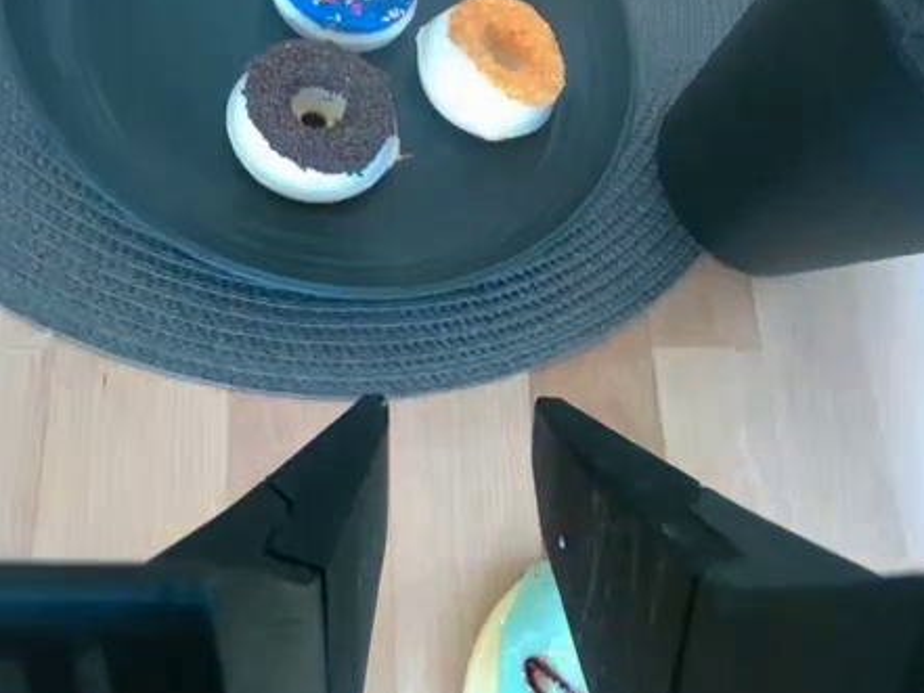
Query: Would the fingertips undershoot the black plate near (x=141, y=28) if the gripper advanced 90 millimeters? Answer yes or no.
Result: yes
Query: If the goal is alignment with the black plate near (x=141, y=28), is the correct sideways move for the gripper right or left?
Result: left
